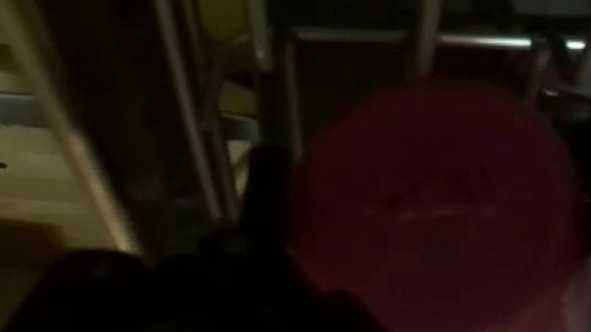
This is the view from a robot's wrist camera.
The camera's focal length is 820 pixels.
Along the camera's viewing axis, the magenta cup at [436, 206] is 15.2 cm out.
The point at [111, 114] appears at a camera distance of 13.2 cm.
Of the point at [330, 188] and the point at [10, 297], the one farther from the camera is the point at [10, 297].
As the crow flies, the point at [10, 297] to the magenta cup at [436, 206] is 39.6 cm.
